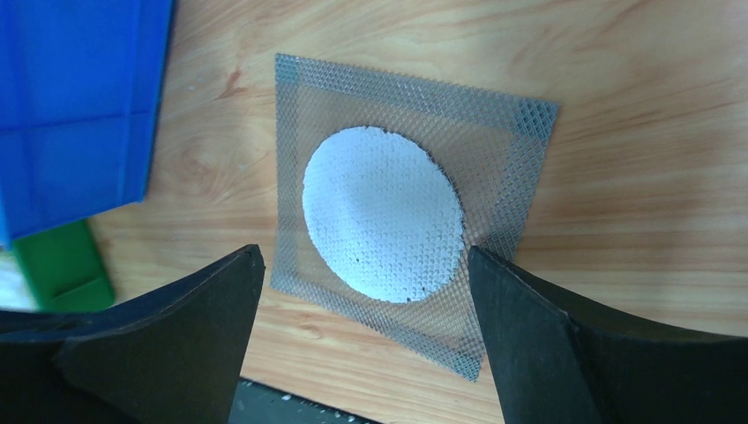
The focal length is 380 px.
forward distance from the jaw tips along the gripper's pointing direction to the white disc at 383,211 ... 2.5 cm
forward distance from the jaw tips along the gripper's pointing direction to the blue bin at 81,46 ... 9.1 cm
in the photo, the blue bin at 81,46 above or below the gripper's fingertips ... above
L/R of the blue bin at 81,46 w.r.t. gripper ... left
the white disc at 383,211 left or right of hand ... right
